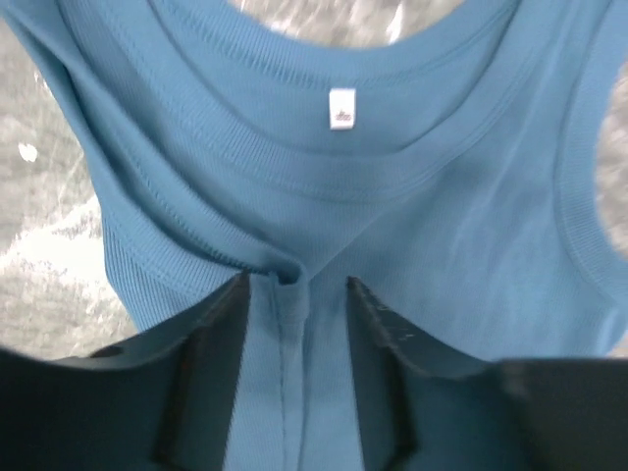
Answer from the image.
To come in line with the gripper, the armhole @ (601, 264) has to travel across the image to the left.
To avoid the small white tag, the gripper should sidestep left.
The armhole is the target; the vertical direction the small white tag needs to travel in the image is down.
